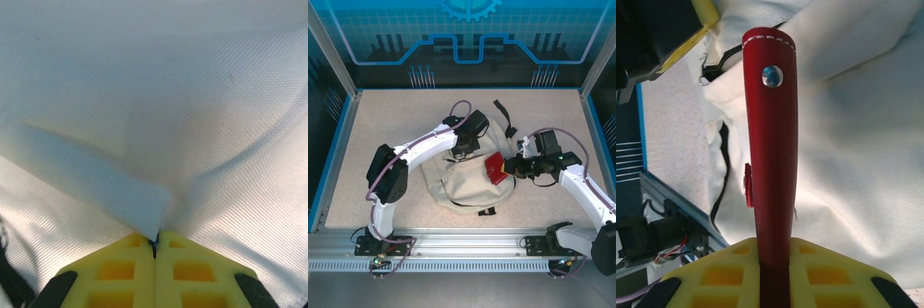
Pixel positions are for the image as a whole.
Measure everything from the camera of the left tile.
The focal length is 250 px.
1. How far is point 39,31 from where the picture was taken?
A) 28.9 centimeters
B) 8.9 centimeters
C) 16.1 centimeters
B
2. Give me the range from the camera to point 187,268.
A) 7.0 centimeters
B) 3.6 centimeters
A
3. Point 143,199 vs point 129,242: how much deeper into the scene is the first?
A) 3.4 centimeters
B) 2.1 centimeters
B
